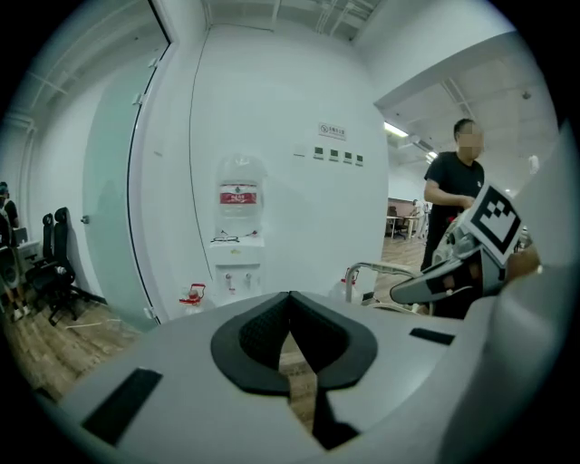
> i need the depth for point x=273, y=146
(in cm) Tell me briefly.
Depth: 84.3 cm.
> Straight-line distance, point x=229, y=178 to point x=359, y=144 in cm? Tell me briefly.
Around 108.1 cm, point to point.
> Any idea how far point x=243, y=149 is from point x=284, y=156 in cm? Tell me briefly.
About 27.9 cm.
> From this vantage point, how far off is point x=229, y=178 in cm? Answer in a sentence.
It's roughly 60.9 cm from the lens.
> Which is at less depth: point x=335, y=217 or point x=243, y=149? Tell me briefly.
Going with point x=243, y=149.
> What distance is point x=359, y=144 from the camera at in cm? Tell me briefly.
Roughly 98.9 cm from the viewpoint.
